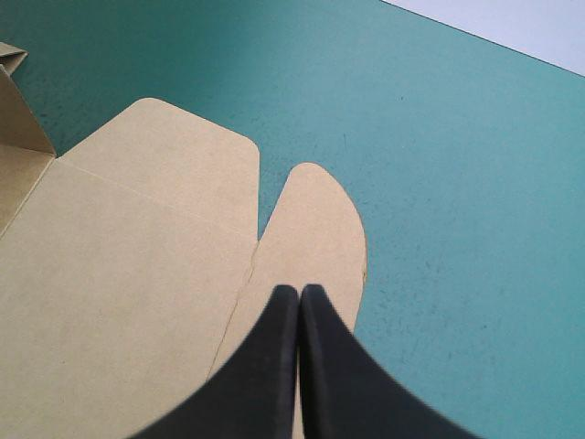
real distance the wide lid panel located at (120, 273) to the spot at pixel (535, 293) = 36.5 centimetres.
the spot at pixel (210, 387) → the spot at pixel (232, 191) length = 34.3 centimetres.
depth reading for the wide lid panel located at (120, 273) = 35.7 centimetres.
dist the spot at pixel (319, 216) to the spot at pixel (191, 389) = 18.0 centimetres.
